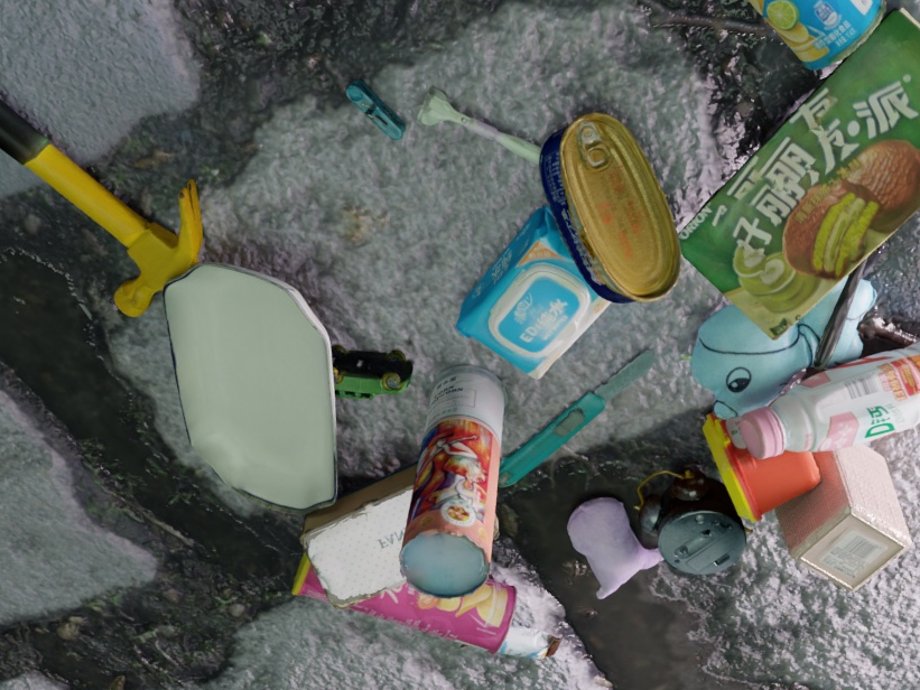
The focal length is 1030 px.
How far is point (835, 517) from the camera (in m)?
0.879
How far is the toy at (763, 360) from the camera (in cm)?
87.3
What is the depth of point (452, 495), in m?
0.808
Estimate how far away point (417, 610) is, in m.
0.977
